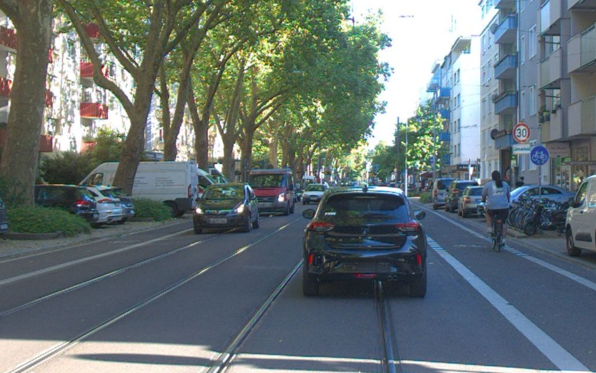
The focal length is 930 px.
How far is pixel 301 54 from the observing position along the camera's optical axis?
205ft

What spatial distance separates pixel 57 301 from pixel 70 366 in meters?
4.68

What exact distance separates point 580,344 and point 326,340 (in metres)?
2.47

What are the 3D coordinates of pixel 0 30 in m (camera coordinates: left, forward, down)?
(17.56, 57.48, -8.84)

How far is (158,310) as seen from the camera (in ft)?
37.5

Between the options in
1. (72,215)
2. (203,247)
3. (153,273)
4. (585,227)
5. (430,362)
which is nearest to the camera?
(430,362)

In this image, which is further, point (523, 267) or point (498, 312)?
point (523, 267)

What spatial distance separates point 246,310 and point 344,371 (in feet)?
13.0

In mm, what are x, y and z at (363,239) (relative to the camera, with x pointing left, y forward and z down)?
(-826, 11663, 635)

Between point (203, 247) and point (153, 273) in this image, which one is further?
point (203, 247)

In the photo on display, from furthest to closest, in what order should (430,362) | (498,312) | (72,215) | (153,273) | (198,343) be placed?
(72,215), (153,273), (498,312), (198,343), (430,362)

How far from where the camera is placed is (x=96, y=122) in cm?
7553

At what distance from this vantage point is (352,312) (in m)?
11.1

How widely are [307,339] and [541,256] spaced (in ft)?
39.3

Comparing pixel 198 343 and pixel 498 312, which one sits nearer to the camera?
pixel 198 343

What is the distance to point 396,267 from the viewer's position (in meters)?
11.9

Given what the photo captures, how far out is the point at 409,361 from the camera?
7886 millimetres

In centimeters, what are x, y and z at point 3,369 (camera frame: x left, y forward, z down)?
(245, 811, 146)

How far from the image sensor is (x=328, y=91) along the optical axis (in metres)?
73.6

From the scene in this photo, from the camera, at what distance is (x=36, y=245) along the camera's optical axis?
2493 centimetres

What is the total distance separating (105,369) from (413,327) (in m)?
3.39

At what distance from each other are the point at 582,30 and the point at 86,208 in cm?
2368

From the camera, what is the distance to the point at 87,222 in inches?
1186
